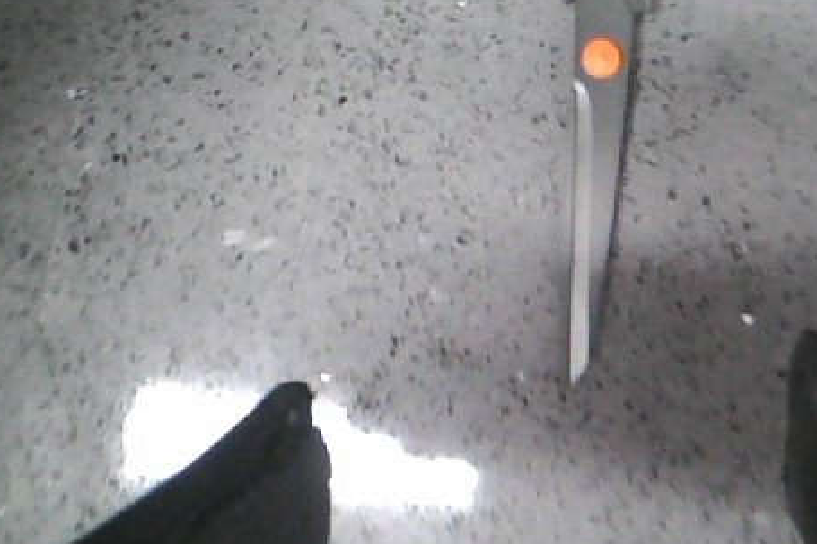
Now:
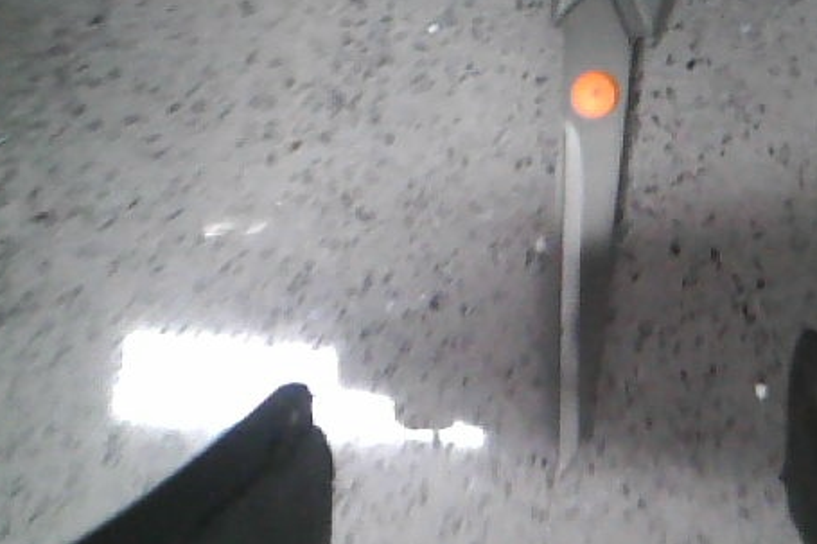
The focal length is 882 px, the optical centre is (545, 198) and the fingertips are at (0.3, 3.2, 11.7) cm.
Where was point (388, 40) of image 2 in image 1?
[423, 12]
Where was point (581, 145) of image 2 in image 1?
[591, 103]
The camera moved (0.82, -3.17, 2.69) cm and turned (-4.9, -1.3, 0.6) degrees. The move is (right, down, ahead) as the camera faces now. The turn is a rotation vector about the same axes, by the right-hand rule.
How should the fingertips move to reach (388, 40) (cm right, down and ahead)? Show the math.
Same point in image 1: (423, 12)
Lens distortion: small
With the camera's turn undone = (423, 12) rotated by (4.9, 1.3, -0.6) degrees = (439, -67)
Disparity in y = -67 - 40 = -107 px
Pixels from centre = -67 - 198 = -265 px
Depth = (focal length * move down - pixels from centre * move ahead) / disparity = (882 * (-3.17) - (-265) * 2.69) / (-107) = (-2795.94 - (-712.85)) / (-107) = -2083.09 / (-107) = 19.5 cm
Right of the camera = (x - centre x) * depth / focal length = (388 - 545) * 19.5 / 882 = -3.5 cm
Down from the camera = (y - centre y) * depth / focal length = (40 - 198) * 19.5 / 882 = -3.5 cm
Offset = (right, down, depth) - fingertips = (-3.5, -3.5, 19.5) - (0.3, 3.2, 11.7) = (-3.8, -6.7, 7.8) cm
Would the fingertips close on that exact spot? no
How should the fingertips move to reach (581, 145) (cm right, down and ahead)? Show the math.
Same point in image 1: (591, 103)
Lens distortion: small
With the camera's turn undone = (591, 103) rotated by (4.9, 1.3, -0.6) degrees = (610, 25)
Disparity in y = 25 - 145 = -120 px
Pixels from centre = 25 - 198 = -173 px
Depth = (focal length * move down - pixels from centre * move ahead) / disparity = (882 * (-3.17) - (-173) * 2.69) / (-120) = (-2795.94 - (-465.37)) / (-120) = -2330.57 / (-120) = 19.4 cm
Right of the camera = (x - centre x) * depth / focal length = (581 - 545) * 19.4 / 882 = 0.8 cm
Down from the camera = (y - centre y) * depth / focal length = (145 - 198) * 19.4 / 882 = -1.2 cm
Offset = (right, down, depth) - fingertips = (0.8, -1.2, 19.4) - (0.3, 3.2, 11.7) = (0.5, -4.4, 7.7) cm
Would the fingertips close on that exact spot? no
